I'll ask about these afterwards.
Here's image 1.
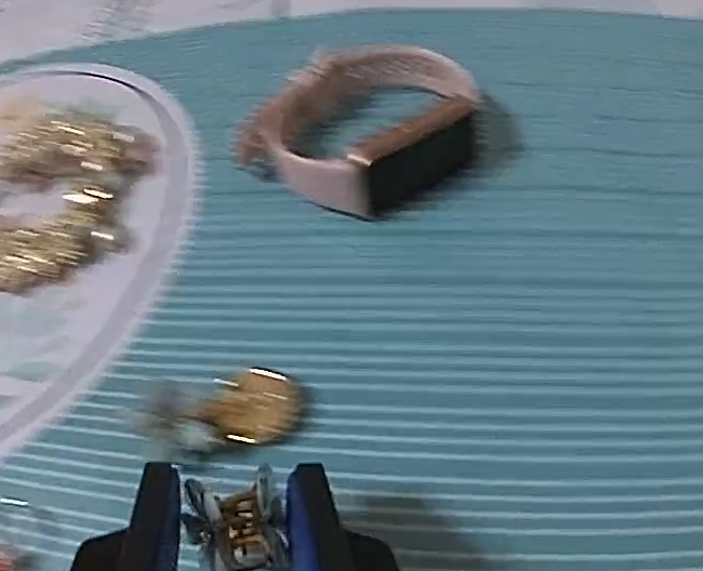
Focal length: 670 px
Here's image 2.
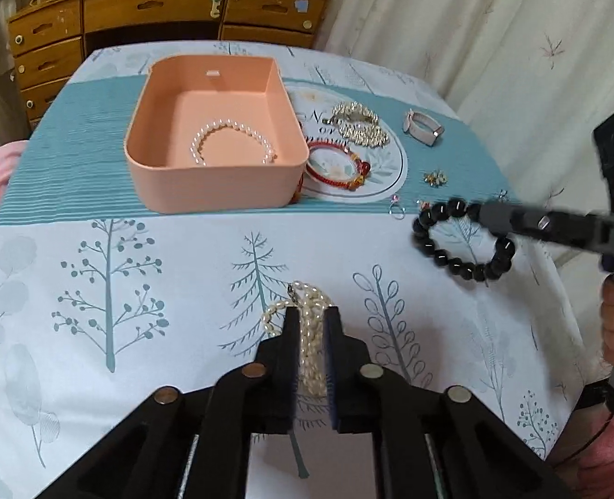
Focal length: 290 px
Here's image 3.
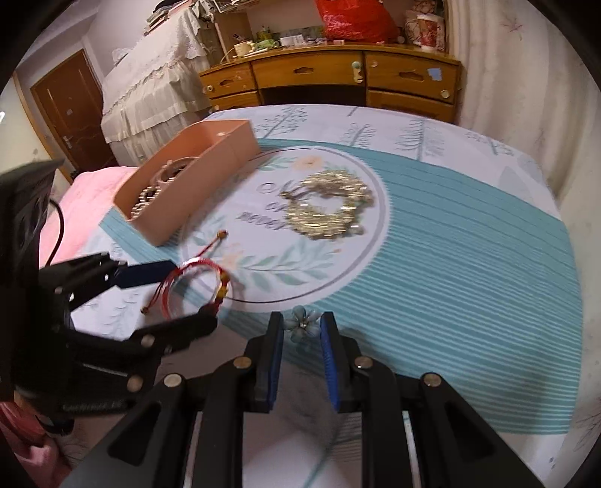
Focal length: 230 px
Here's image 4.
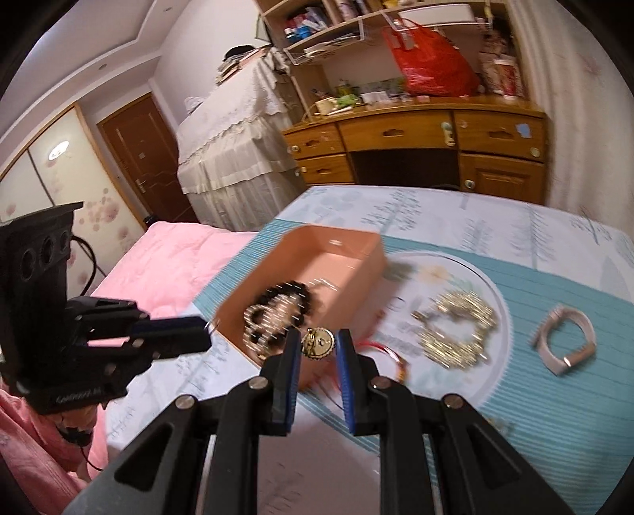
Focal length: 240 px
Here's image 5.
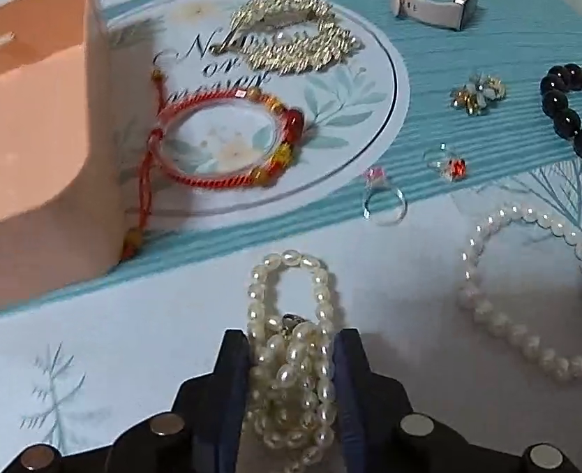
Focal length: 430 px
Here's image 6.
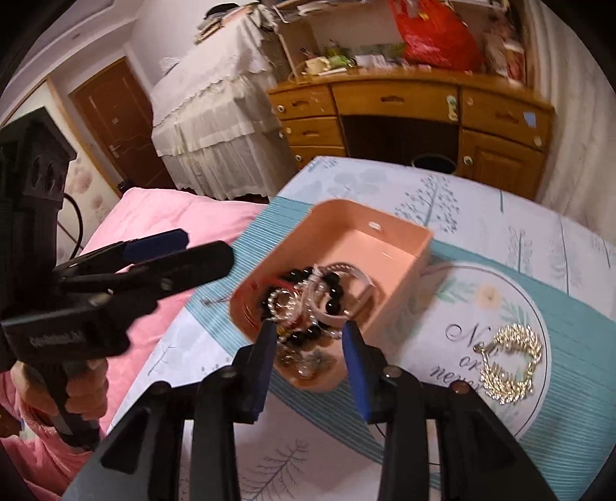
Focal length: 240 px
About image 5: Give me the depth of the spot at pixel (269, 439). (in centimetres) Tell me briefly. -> The depth is 11.4cm.
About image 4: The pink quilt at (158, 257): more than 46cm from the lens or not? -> yes
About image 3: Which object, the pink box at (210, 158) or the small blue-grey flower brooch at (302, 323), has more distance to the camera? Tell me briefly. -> The pink box lies farther out.
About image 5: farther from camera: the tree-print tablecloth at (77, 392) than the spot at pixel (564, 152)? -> no
